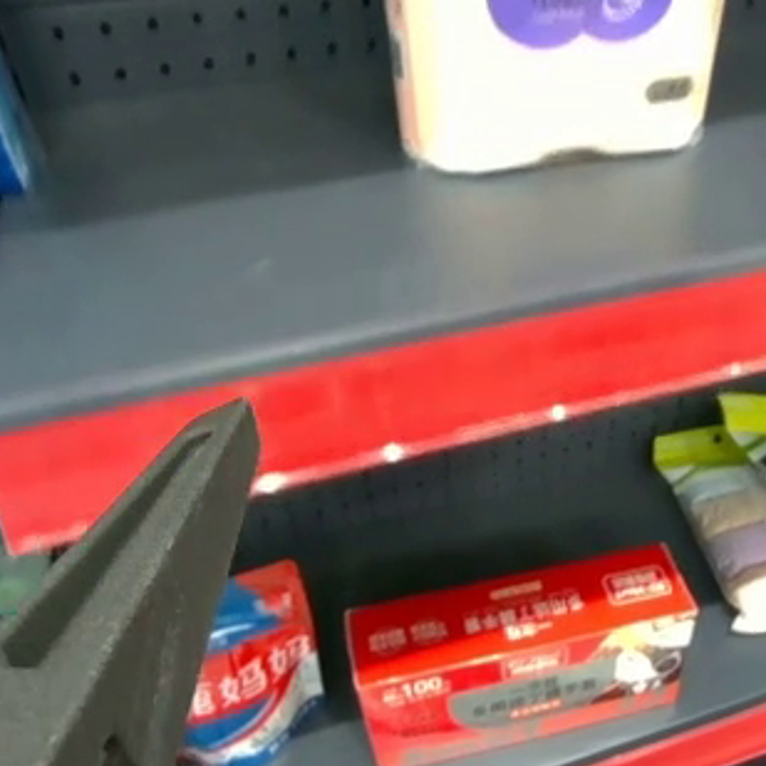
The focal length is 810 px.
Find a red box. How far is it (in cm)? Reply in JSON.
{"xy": [499, 660], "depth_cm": 53.1}
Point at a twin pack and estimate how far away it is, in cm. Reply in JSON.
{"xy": [256, 692], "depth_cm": 55.3}
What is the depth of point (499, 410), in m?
0.307
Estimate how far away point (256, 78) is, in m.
0.492
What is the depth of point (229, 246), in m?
0.339
